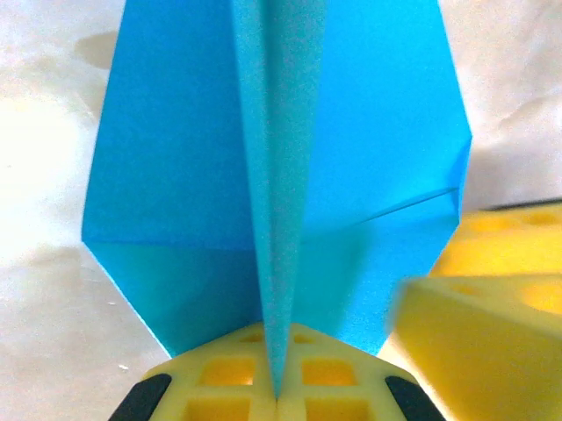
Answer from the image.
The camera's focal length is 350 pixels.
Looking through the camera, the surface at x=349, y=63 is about 90 millimetres away.
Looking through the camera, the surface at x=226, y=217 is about 87 millimetres away.
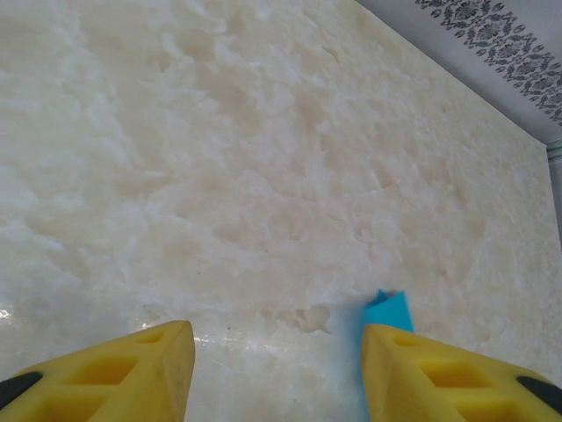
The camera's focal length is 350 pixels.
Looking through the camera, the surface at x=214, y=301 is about 276 millimetres away.
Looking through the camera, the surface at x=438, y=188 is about 480 millimetres away.
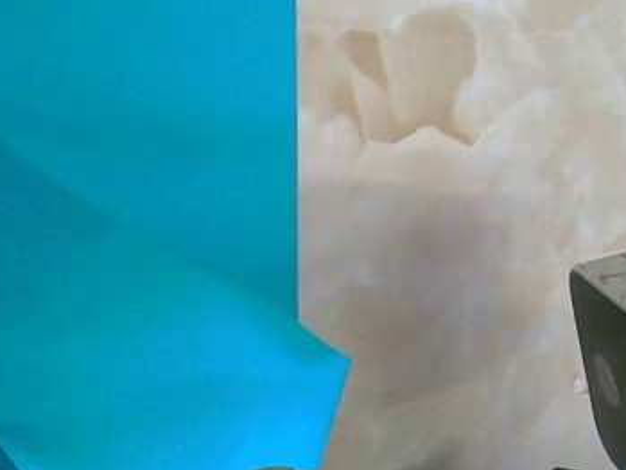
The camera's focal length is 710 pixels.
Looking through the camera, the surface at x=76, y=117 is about 93 millimetres away.
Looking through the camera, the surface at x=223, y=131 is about 111 millimetres away.
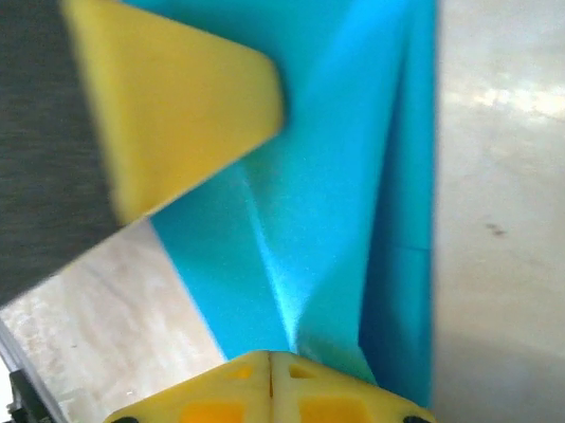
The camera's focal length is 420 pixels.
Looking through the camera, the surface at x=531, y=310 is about 63 millimetres away.
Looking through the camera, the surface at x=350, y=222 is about 79 millimetres away.
